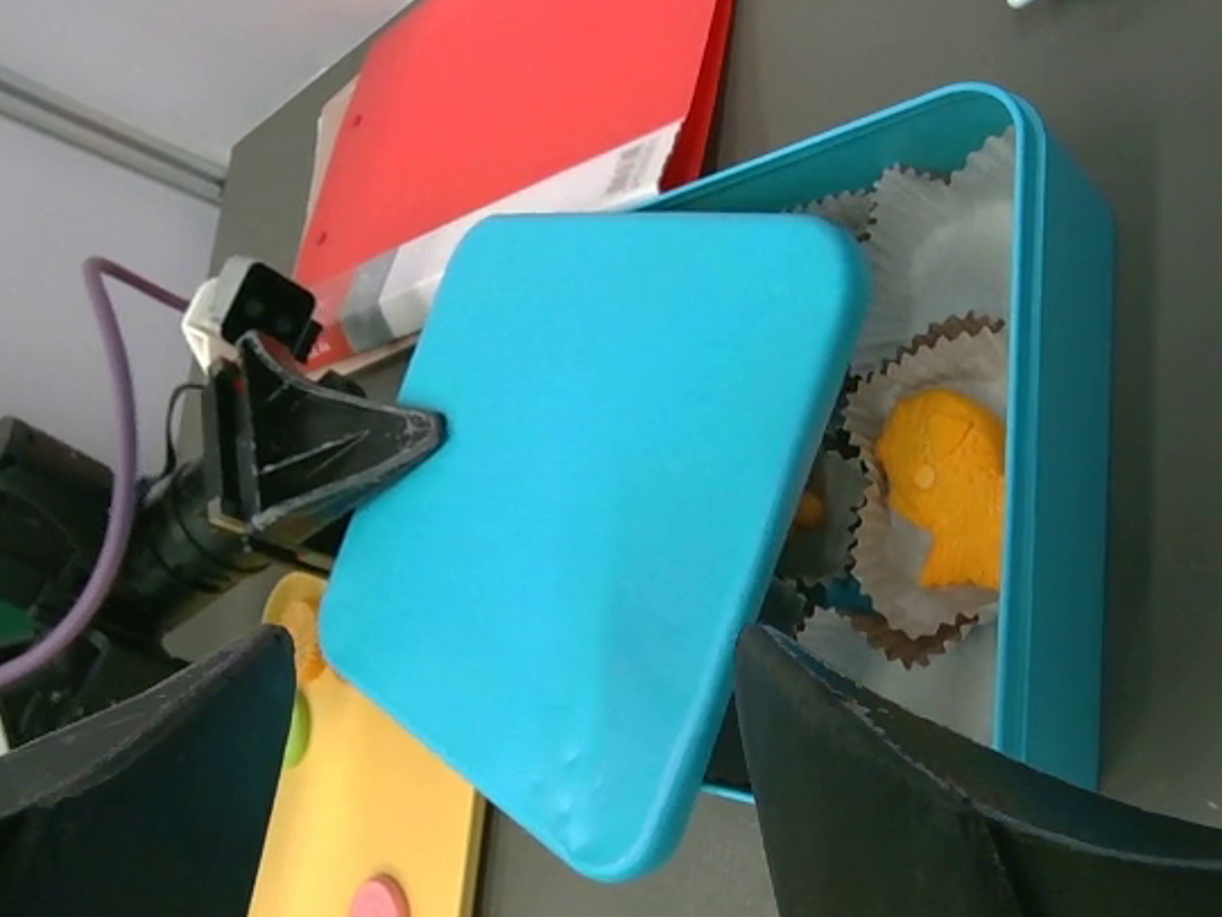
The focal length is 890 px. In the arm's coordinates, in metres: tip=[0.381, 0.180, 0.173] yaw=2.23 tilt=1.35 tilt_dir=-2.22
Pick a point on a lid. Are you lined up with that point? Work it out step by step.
Lid: at (544, 596)
Spot straight below the gripper: (929, 728)
Error right in the image ≈ -0.078 m
Error up in the image ≈ 0.039 m
Image right, in the arm's axes = (cos(yaw), sin(yaw)) = (cos(2.23), sin(2.23)) = (-0.612, 0.790)
Image up, in the arm's axes = (-sin(yaw), cos(yaw)) = (-0.790, -0.612)
Move = error right × image right + error up × image up = -0.078 × (-0.612, 0.790) + 0.039 × (-0.790, -0.612) = (0.017, -0.085) m
Goal = tip + move = (0.381, 0.180) + (0.017, -0.085) = (0.398, 0.095) m
Distance to move = √(0.017² + (-0.085)²) = 0.087 m
Lined up (within 0.02 m)? 0.087 ≥ 0.02, so no
